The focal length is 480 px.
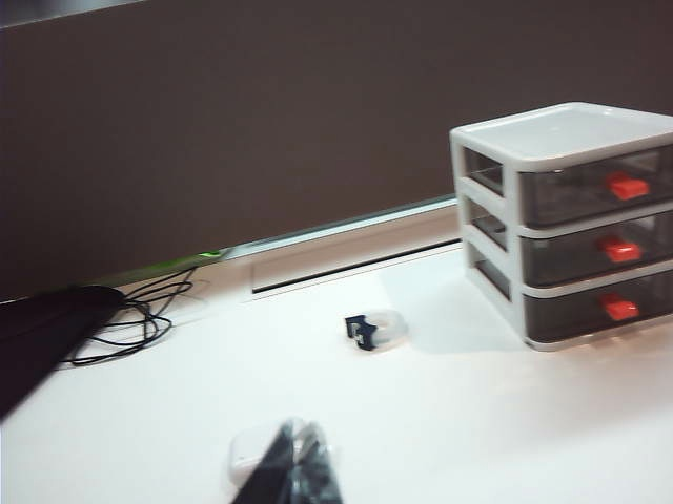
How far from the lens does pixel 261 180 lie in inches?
26.52

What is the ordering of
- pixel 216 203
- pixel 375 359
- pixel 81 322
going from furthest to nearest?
pixel 216 203 > pixel 81 322 > pixel 375 359

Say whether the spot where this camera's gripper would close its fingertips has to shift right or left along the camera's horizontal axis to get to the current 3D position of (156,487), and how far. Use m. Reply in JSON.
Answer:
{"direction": "left", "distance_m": 0.124}

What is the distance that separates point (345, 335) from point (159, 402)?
17.9cm

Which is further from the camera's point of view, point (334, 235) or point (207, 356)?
point (334, 235)

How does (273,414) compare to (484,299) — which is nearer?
(273,414)

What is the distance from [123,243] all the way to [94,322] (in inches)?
5.65

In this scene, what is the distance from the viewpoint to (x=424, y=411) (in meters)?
0.354

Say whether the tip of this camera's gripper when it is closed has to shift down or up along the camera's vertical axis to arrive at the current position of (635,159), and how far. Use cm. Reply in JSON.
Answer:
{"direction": "up", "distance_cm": 10.5}

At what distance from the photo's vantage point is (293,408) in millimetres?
385

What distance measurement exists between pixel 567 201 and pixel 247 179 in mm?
443

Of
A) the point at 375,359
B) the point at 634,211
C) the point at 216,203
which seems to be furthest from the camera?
the point at 216,203

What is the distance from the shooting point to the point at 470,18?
626 mm

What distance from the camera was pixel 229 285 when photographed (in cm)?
64.3

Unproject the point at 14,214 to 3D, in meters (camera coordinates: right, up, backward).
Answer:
(-0.444, 0.052, -0.642)

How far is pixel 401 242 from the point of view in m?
0.661

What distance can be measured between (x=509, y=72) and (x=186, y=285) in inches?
21.18

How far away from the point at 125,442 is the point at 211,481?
0.334ft

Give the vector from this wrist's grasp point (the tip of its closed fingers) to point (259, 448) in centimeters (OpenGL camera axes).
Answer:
(-4.9, -9.5, -23.0)

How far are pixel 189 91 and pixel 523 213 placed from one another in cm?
45.1

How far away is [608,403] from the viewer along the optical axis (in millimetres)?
327

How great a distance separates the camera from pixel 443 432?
332 mm

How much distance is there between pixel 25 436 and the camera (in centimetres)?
42.0

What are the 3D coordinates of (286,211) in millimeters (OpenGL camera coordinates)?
(-86, 61, -699)

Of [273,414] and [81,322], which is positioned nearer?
[273,414]

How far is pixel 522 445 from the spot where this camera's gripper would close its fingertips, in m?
0.261

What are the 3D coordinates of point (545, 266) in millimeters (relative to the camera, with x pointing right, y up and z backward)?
(156, -10, -373)
